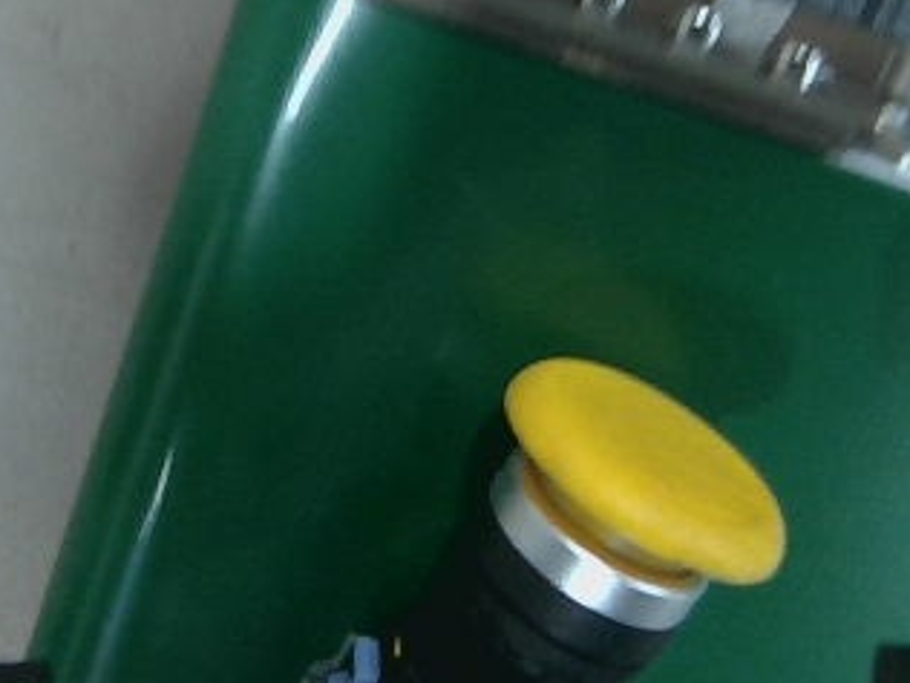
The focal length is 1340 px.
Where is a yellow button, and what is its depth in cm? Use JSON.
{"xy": [637, 471], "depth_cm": 16.9}
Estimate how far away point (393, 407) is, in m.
0.18
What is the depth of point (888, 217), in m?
0.18
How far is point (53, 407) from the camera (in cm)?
25.5
